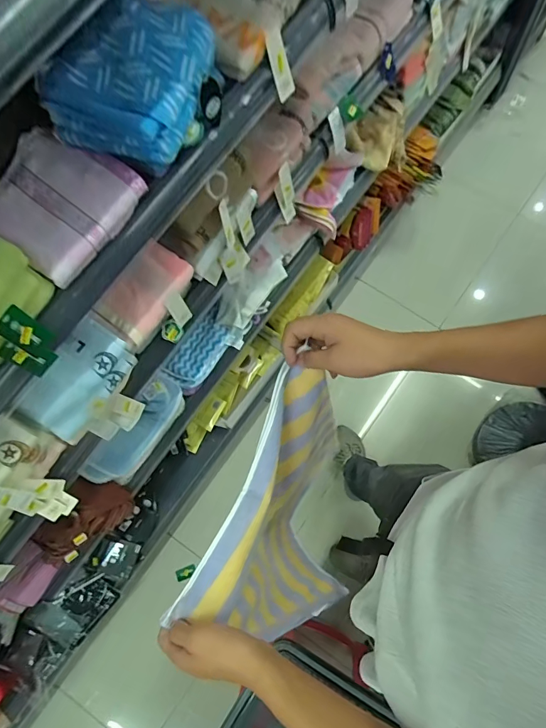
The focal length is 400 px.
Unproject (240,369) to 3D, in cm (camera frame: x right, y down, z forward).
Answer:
(-10.3, 4.8, 141.4)

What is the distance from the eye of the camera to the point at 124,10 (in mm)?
639

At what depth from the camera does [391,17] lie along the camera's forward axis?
1.094 metres

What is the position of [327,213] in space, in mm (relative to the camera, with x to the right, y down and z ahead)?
(166, -397, 1276)

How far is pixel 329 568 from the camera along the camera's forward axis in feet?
4.421

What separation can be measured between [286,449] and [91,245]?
0.371m

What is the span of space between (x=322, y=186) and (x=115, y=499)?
40.53 inches

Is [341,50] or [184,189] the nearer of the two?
[184,189]

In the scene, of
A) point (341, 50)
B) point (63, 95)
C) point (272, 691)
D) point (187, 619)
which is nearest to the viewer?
point (272, 691)

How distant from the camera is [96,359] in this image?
699 mm

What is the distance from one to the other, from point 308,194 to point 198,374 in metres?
0.611

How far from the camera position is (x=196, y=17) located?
0.647 metres

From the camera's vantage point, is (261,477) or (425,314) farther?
(425,314)

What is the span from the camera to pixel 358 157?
4.475ft

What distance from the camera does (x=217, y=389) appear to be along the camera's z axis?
136.9 cm

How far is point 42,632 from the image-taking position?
3.639 feet

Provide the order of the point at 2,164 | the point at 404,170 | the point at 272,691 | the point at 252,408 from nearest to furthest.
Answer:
the point at 272,691 → the point at 2,164 → the point at 252,408 → the point at 404,170

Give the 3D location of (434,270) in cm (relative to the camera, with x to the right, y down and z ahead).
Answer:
(70.7, -35.8, 181.9)

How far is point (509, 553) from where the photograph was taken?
25.3 centimetres

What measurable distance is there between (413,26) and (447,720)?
137.6 centimetres

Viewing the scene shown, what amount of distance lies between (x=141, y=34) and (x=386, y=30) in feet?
2.326

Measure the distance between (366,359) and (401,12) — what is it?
1043 millimetres

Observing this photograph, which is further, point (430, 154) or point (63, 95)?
point (430, 154)
